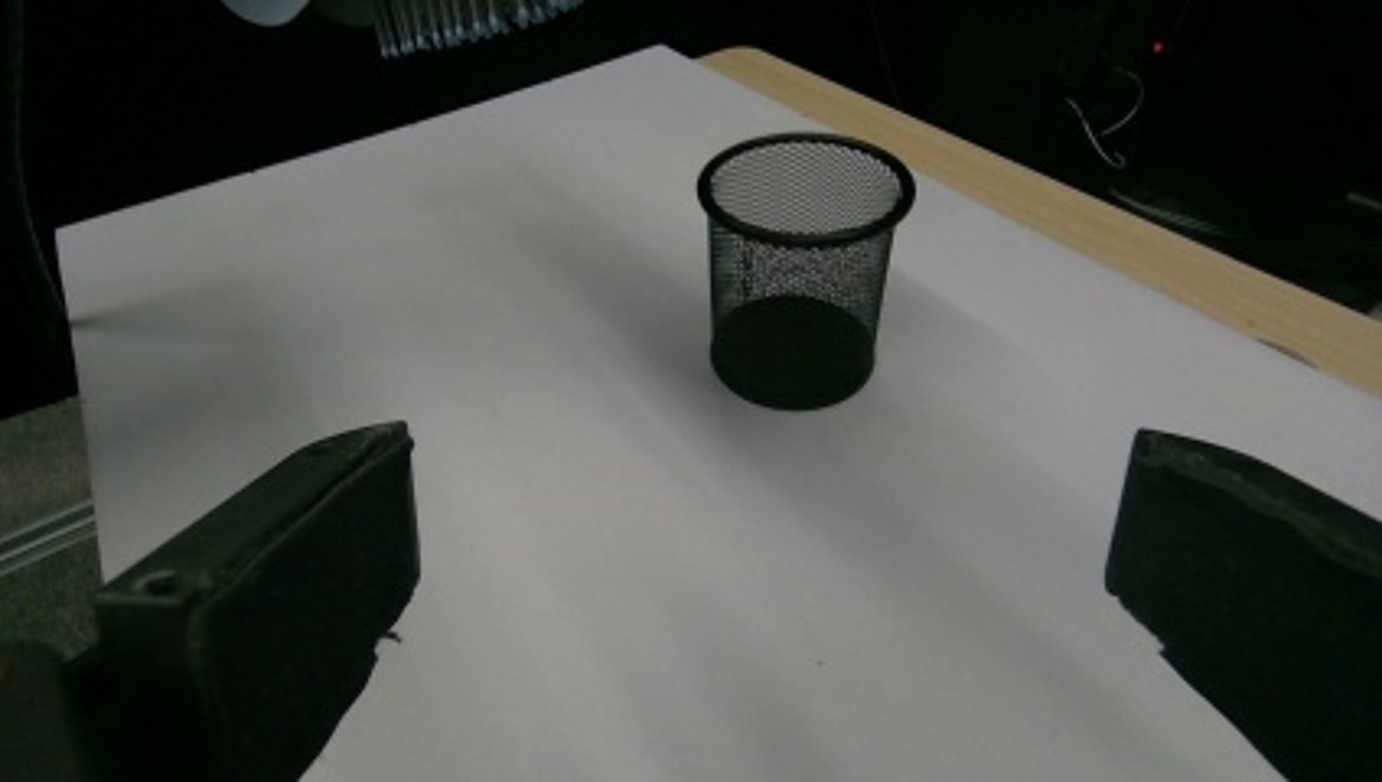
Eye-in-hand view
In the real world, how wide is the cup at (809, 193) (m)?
about 0.072 m
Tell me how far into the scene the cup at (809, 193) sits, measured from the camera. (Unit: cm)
about 33.8 cm
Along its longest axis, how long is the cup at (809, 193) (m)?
about 0.126 m
